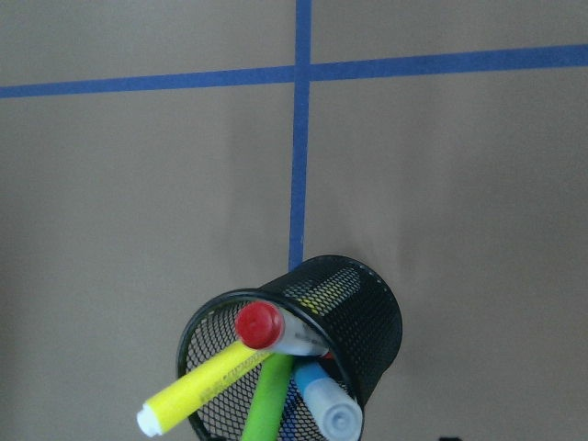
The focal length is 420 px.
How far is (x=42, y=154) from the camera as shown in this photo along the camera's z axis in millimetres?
373

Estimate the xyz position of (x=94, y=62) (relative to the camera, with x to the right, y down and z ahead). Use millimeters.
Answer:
(-158, -123, 334)

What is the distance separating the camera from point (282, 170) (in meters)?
0.272

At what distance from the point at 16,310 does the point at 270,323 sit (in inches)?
15.14

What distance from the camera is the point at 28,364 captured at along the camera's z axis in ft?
1.361

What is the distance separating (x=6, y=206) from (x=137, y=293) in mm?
177

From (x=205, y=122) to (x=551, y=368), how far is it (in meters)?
0.254

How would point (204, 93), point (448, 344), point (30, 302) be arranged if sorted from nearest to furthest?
point (448, 344), point (204, 93), point (30, 302)

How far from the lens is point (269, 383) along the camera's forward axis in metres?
0.211

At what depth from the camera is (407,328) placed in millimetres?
248

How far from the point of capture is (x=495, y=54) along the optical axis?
213 mm

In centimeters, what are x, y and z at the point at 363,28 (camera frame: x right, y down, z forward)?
(3.9, -10.8, 24.0)

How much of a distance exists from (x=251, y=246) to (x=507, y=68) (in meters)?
0.182

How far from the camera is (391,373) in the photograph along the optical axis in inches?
10.05

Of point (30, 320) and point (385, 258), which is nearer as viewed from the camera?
point (385, 258)

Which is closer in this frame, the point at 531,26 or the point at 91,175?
the point at 531,26

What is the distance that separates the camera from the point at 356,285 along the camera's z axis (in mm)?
228

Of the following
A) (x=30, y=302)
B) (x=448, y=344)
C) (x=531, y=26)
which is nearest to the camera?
(x=531, y=26)

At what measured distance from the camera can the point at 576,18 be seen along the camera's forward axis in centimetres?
19.7

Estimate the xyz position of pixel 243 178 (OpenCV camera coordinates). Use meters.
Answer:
(-0.034, -0.027, 0.285)

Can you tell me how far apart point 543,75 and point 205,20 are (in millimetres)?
208

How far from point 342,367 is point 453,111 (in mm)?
143

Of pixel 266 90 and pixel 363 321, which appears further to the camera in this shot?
pixel 266 90
